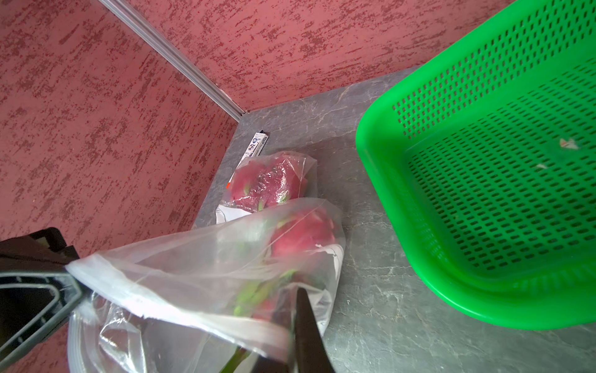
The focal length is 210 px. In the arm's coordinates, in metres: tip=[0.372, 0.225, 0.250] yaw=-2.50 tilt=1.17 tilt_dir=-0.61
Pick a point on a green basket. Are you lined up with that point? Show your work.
Green basket: pixel (487, 195)
Spot straight below the gripper: (410, 324)
Offset right in the image ≈ 0.123 m
Offset up in the image ≈ 0.125 m
Image right, in the arm's axes = (cos(yaw), sin(yaw)) = (cos(-2.50), sin(-2.50)) = (-0.801, -0.598)
Image up, in the arm's axes = (-sin(yaw), cos(yaw)) = (0.598, -0.801)
Move = offset right * image right + offset up * image up = 0.123 * (-0.801, -0.598) + 0.125 * (0.598, -0.801) = (-0.024, -0.174) m
Goal = tip + move = (0.372, 0.225) + (-0.024, -0.174) = (0.348, 0.051) m
Distance to move = sqrt((-0.024)^2 + (-0.174)^2) = 0.176 m
Lined up (within 0.02 m)? 0.176 >= 0.02, so no
